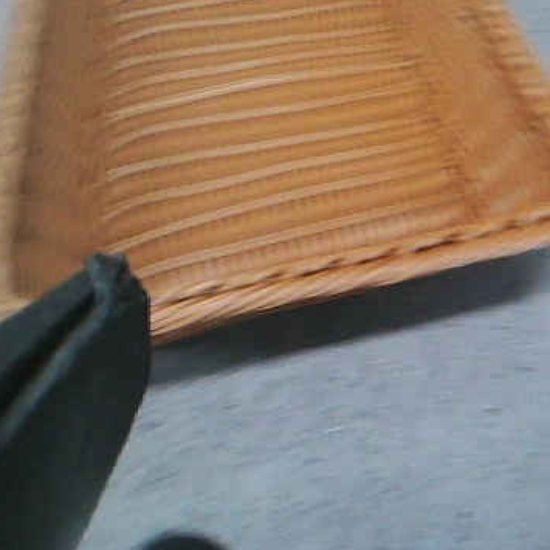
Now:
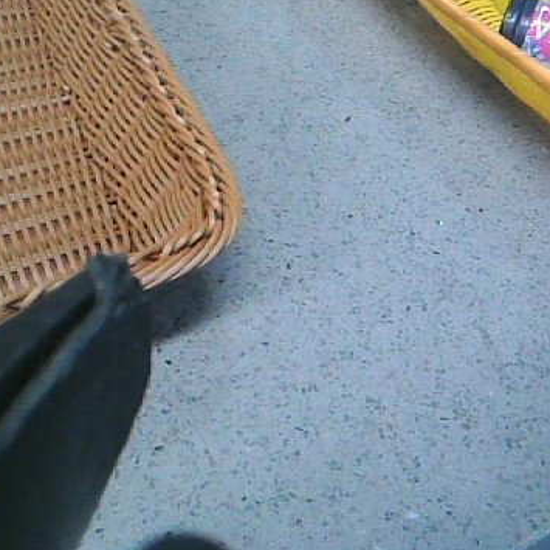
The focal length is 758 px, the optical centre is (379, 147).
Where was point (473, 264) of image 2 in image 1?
out of view
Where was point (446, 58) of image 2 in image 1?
out of view
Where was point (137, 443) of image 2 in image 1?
[475, 394]
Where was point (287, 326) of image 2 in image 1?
out of view
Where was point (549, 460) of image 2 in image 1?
out of view
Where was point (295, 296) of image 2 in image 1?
out of view
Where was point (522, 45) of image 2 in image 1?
out of view
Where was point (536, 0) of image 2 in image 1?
out of view
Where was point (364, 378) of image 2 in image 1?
out of view
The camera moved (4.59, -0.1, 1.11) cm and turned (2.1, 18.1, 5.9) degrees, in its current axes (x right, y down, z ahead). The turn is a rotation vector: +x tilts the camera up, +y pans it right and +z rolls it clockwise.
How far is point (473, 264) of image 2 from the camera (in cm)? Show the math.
Match in image 1: out of view, so can't triangulate
Depth ~ 39.0 cm
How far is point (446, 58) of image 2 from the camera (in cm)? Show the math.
Match in image 1: out of view, so can't triangulate
Depth ~ 51.7 cm
